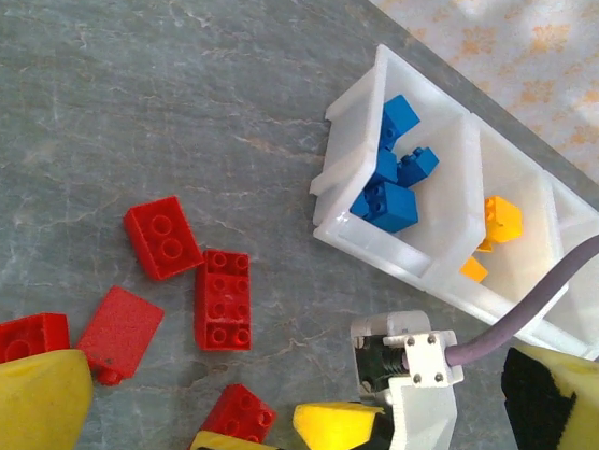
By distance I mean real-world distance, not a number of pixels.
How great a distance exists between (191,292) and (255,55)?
9.20 inches

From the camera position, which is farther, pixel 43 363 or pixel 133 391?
pixel 133 391

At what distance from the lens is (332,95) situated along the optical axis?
1.427 feet

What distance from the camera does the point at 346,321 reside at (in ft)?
1.129

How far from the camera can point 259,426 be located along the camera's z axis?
0.253 meters

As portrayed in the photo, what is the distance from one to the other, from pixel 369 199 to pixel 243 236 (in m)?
0.128

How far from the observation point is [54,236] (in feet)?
0.797

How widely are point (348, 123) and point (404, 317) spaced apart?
21.9 cm

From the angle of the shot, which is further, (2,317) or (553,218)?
(553,218)

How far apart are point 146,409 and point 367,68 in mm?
414

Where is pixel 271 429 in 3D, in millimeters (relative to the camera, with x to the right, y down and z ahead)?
(-18, 133, 278)

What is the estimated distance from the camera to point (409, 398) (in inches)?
6.97

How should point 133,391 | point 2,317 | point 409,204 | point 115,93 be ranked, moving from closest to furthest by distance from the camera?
point 2,317, point 133,391, point 115,93, point 409,204

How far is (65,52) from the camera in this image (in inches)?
11.22

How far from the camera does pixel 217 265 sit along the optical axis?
271 mm

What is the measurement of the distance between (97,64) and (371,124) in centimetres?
20.7

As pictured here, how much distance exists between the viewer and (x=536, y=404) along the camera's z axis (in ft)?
0.275

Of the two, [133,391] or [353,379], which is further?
[353,379]

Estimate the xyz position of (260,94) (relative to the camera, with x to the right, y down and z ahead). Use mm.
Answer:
(-35, -118, 378)

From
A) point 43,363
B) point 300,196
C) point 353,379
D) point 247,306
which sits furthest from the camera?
point 300,196

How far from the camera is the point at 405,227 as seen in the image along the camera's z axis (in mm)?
394

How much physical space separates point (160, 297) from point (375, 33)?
0.428 meters

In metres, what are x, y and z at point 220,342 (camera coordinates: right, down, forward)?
(-0.047, 0.071, 0.255)
